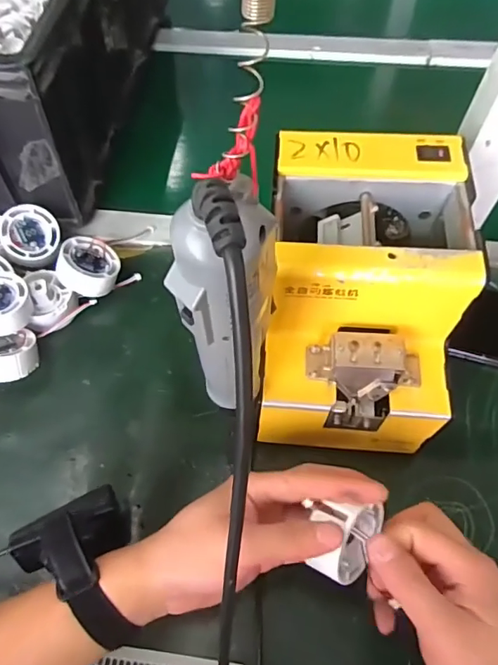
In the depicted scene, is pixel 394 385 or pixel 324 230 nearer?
pixel 394 385

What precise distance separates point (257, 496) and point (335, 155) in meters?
0.227

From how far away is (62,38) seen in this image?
1.365 ft

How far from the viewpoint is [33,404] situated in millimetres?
406

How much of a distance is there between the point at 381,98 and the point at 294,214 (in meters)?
0.849

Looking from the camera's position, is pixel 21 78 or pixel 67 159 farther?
pixel 67 159

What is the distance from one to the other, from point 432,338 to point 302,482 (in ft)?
0.440

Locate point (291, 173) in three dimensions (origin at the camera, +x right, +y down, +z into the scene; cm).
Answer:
(2.7, -10.3, 33.7)

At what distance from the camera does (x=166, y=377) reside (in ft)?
1.351

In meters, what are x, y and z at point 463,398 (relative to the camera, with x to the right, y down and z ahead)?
(0.174, 0.056, 0.409)

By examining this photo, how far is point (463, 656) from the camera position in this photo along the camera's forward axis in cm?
23.3

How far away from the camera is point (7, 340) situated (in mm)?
403

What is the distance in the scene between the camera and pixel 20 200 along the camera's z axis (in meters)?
0.471

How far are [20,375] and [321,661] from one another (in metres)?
0.311

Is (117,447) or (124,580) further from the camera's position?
(117,447)

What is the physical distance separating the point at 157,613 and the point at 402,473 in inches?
8.27

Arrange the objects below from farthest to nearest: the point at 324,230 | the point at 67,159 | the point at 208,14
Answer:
the point at 208,14
the point at 67,159
the point at 324,230

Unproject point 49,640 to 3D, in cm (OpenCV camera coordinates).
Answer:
(-11.4, 17.7, 25.4)

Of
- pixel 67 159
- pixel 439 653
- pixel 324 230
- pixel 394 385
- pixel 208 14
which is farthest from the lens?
pixel 208 14

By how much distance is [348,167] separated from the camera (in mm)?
340

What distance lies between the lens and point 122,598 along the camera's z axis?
0.262 metres

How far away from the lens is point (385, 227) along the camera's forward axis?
1.269 ft

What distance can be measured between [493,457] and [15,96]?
18.27 inches
